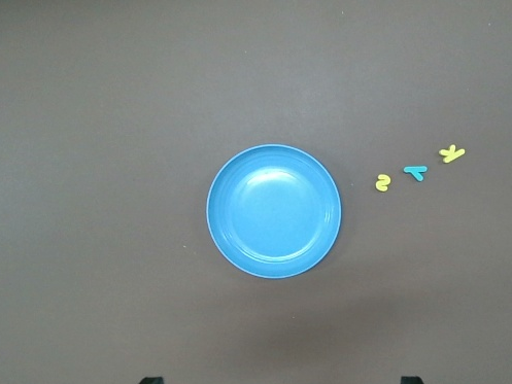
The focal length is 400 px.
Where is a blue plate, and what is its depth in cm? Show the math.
Pixel: (275, 212)
Opposite edges: (274, 144), (274, 278)
Span in pixels = 278 - 144 = 134 px
Physical span ≈ 19.8 cm
Distance = focal length × physical span / span in pixels = 400 × 19.8 / 134 = 59.1 cm
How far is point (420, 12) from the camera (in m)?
0.572
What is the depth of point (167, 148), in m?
0.595
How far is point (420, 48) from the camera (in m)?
0.579
